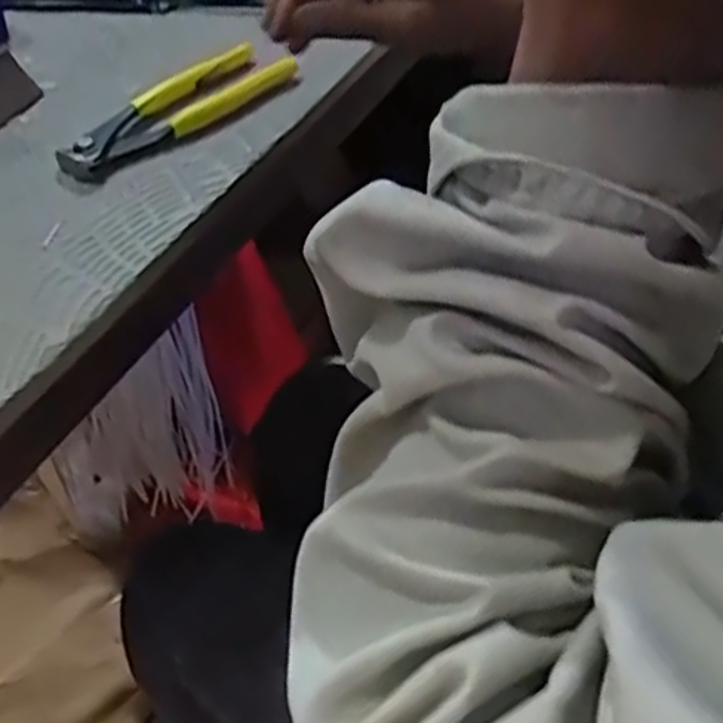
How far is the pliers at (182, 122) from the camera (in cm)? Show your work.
Edges: (63, 172), (289, 55)
Physical size parallel to the image plane: about 14.6 cm
Size in pixels = sqrt((289 - 63)^2 + (172 - 55)^2) = 254 px
Focal length: about 850 px
Depth = focal length * physical size / size in pixels = 850 * 14.6 / 254 = 48.9 cm
